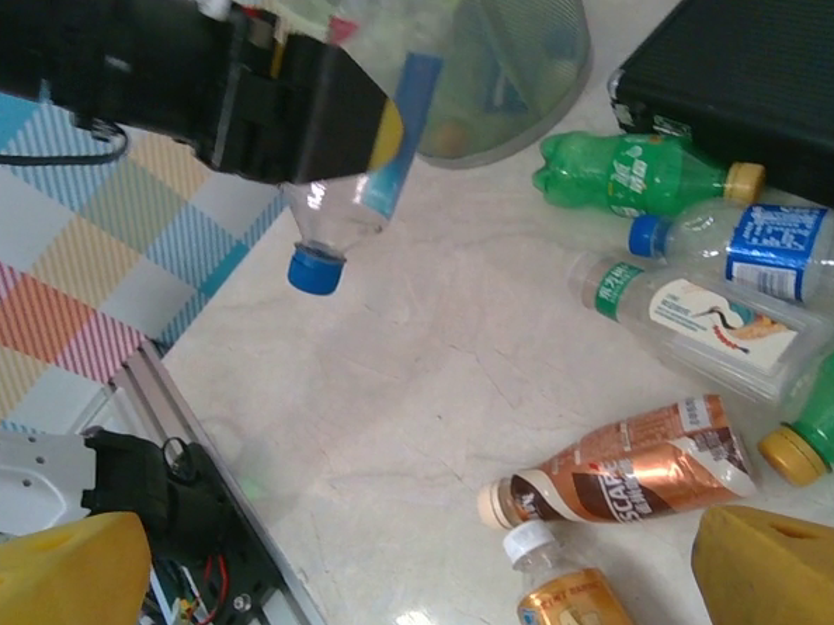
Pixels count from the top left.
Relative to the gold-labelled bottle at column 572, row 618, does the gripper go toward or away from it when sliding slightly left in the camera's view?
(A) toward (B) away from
(B) away from
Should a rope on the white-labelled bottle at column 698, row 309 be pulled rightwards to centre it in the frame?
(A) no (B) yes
(A) no
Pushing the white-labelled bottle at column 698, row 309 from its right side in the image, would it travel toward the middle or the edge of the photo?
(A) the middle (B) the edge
(A) the middle
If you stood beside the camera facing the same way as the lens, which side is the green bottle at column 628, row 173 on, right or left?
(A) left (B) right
(B) right
